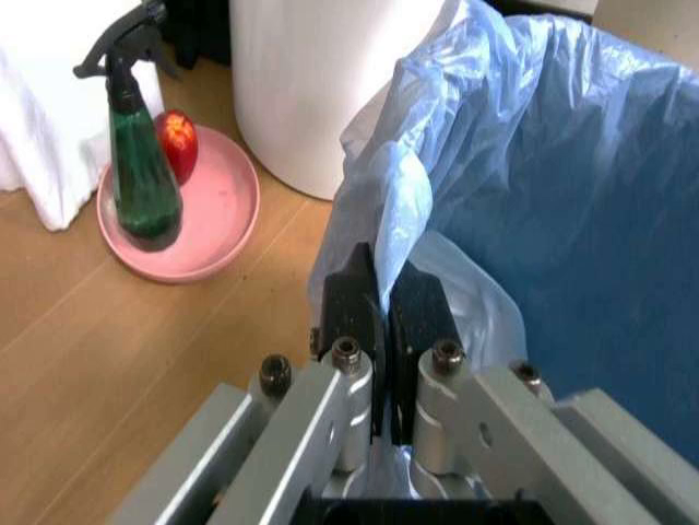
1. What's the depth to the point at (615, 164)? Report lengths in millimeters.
approx. 187mm
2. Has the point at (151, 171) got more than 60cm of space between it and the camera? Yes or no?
no
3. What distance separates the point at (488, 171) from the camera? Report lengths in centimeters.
approx. 20.0cm
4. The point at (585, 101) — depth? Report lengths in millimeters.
approx. 167mm
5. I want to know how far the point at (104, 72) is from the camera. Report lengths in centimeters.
approx. 33.6cm
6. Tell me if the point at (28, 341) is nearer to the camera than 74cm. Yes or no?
yes
